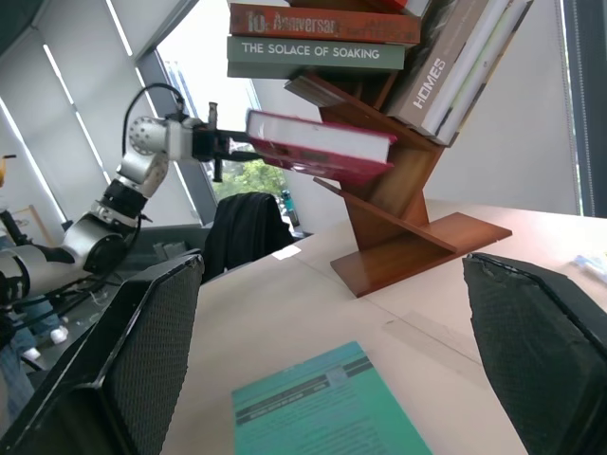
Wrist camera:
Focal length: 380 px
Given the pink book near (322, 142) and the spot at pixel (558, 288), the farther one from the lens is the pink book near (322, 142).
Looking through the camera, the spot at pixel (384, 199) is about 25.6 in away.
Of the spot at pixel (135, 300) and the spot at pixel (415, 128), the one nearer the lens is the spot at pixel (135, 300).
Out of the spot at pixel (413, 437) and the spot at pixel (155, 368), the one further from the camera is the spot at pixel (413, 437).
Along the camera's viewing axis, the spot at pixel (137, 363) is 2.5 in out.
